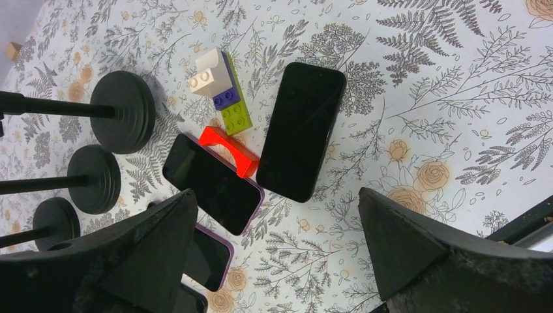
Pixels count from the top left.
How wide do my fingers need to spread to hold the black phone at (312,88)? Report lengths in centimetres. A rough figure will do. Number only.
7
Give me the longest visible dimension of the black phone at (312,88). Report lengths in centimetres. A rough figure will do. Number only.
15
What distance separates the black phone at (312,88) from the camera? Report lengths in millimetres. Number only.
303
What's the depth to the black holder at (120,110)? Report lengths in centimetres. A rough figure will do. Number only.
37
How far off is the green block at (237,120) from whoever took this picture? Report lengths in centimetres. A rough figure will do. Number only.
34
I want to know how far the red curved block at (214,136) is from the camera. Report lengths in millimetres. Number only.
336
